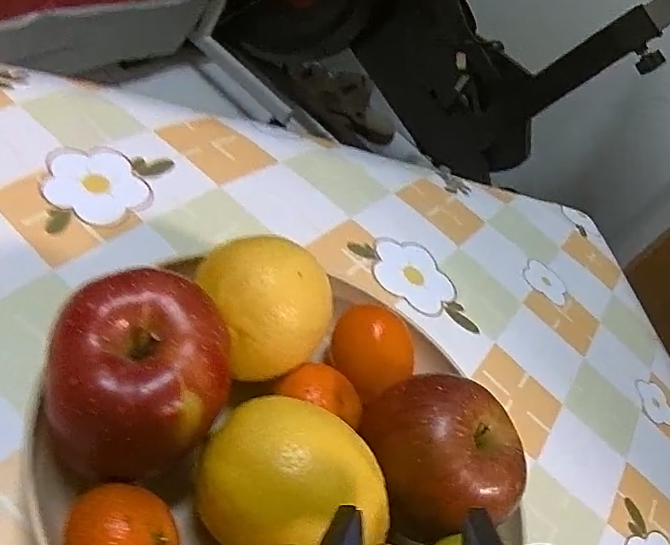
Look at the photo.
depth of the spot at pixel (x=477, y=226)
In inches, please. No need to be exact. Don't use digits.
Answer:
seventeen inches
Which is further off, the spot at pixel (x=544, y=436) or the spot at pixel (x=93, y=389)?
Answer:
the spot at pixel (x=544, y=436)
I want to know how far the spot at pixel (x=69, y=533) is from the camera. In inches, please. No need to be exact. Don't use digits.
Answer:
six inches
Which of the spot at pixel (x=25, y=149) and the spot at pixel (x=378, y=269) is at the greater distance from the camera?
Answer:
the spot at pixel (x=378, y=269)
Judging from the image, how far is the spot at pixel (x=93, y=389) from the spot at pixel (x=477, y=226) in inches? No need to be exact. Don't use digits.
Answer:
thirteen inches
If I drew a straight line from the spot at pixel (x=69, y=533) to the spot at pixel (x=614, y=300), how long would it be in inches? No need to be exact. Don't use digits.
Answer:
seventeen inches
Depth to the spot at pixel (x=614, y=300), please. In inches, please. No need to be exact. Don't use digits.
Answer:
eighteen inches
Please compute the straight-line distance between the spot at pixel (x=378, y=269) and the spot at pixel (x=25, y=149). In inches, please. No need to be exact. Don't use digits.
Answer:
eight inches
